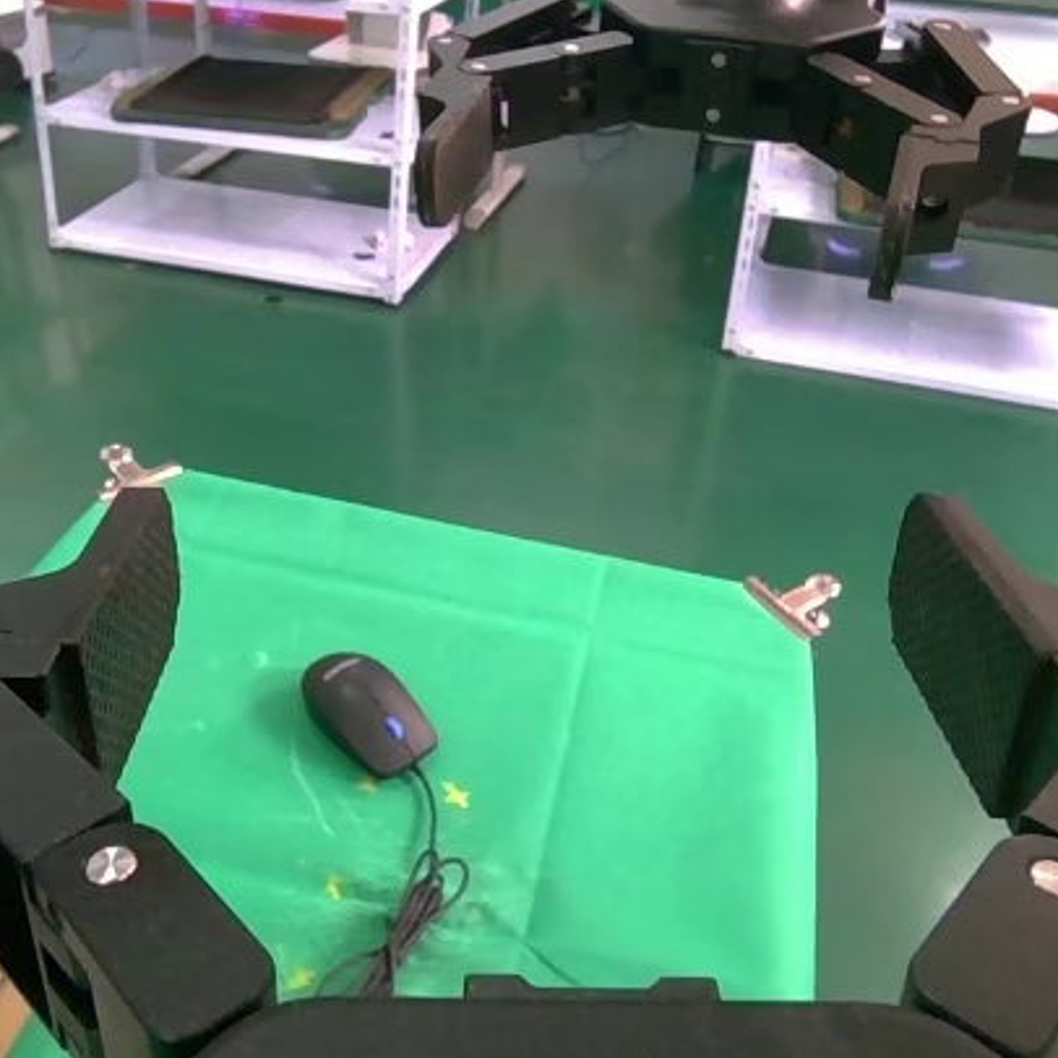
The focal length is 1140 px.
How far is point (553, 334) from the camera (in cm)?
257.8
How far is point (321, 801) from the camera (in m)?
0.73
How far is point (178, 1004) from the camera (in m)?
0.07
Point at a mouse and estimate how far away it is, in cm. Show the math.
Pixel: (368, 715)
Endpoints: (336, 743), (399, 680)
Size in pixels = √((399 − 336)² + (743 − 680)²) = 89 px
Real size ≈ 5.8 cm
Depth = focal length × real size ÷ size in pixels = 1140 × 5.8 ÷ 89 = 74.3 cm
